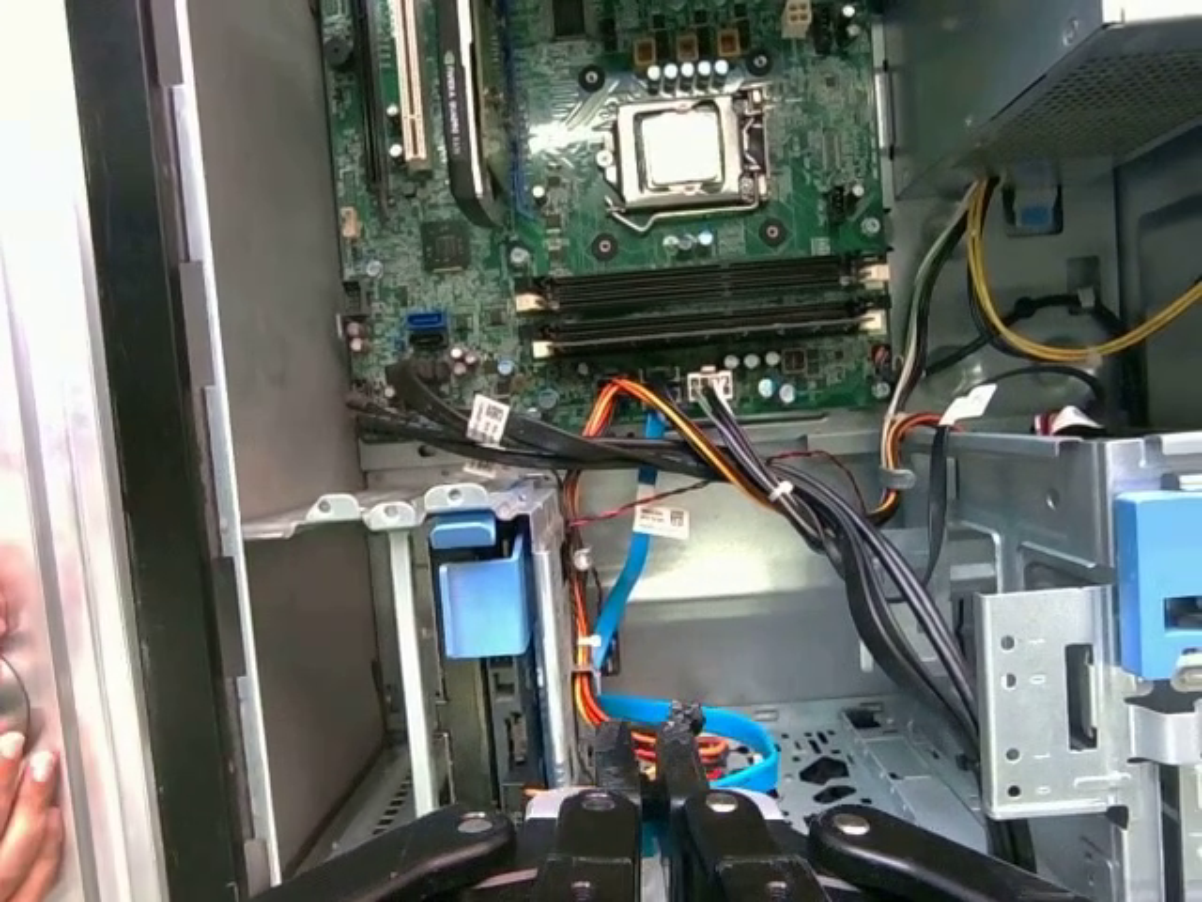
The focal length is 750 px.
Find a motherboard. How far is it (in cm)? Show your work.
Location: (590, 188)
Endpoints: (339, 215), (884, 202)
Span in the image = √((884 - 339)² + (215 - 202)²) = 545 px
Real span ≈ 24.3 cm
Distance = focal length · real span / span in the image = 750 · 24.3 / 545 = 33.4 cm
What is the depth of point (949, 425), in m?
0.27
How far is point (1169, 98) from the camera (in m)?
0.24
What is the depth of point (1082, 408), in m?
0.28
